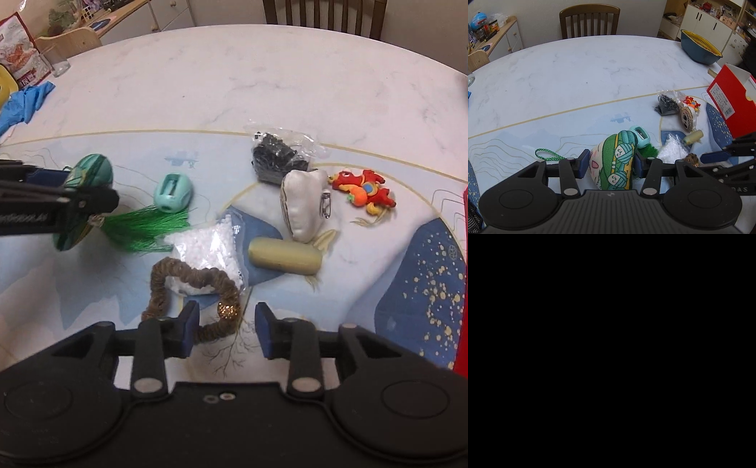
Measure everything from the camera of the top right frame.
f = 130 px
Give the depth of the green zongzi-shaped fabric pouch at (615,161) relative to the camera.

0.118 m

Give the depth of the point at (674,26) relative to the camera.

1.985 m

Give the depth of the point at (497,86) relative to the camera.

0.254 m

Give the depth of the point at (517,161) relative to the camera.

0.175 m

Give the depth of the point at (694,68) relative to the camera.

0.378 m

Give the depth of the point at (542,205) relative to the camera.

0.046 m

